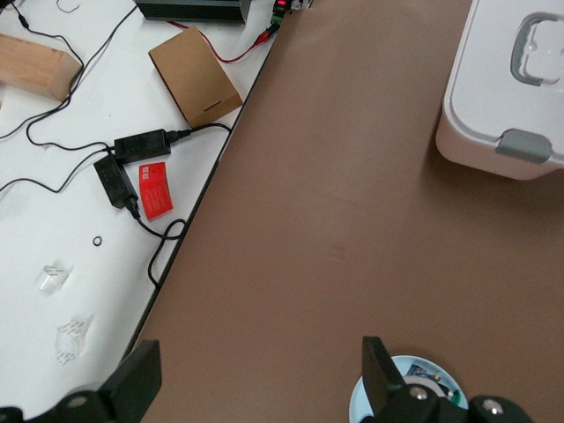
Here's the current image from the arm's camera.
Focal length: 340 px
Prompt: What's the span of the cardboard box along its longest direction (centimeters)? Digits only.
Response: 17.9

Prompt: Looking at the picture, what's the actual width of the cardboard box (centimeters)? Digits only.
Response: 10.9

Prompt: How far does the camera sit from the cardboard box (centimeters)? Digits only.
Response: 64.4

